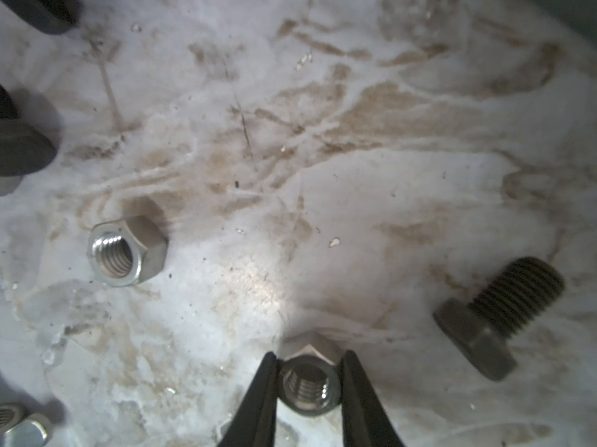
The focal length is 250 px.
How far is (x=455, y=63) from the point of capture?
7.5 cm

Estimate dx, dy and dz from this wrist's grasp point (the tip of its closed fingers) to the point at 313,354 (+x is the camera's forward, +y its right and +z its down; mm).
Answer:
(-9, 0, -8)

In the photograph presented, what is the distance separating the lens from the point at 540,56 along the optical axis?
7.0cm

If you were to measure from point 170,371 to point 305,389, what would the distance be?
65 mm

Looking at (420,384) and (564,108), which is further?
(420,384)

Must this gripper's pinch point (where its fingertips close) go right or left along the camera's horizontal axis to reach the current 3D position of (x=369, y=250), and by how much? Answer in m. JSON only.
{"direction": "right", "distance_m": 0.020}

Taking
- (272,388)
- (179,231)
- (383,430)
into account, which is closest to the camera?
(383,430)

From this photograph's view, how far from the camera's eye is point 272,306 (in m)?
0.100

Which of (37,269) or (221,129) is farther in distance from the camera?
(37,269)

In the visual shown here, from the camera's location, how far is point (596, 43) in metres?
0.064

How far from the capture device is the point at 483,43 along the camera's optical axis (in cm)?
7.2

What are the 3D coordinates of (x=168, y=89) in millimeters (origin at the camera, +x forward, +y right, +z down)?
(95, -48, -46)

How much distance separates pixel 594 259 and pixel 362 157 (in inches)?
3.11

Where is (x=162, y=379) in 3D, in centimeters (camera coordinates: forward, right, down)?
(11.7, -6.1, 6.6)

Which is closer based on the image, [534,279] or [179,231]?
[534,279]

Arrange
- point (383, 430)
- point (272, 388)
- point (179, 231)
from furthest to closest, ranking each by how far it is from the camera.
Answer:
point (179, 231) → point (272, 388) → point (383, 430)

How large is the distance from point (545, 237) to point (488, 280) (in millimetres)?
21

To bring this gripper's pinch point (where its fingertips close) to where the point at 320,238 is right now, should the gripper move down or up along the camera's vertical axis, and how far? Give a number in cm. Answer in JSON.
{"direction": "up", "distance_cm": 4.5}

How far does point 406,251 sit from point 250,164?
0.206 ft

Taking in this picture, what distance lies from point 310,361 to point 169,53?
114 millimetres

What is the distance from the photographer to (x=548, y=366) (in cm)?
8.2

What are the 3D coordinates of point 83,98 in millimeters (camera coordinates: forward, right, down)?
(103, -85, -46)

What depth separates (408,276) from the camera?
0.087 metres

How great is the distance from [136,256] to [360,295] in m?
0.083

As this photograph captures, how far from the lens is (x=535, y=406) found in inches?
3.35

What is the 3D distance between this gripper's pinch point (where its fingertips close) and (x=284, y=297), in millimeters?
26

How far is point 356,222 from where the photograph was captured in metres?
0.088
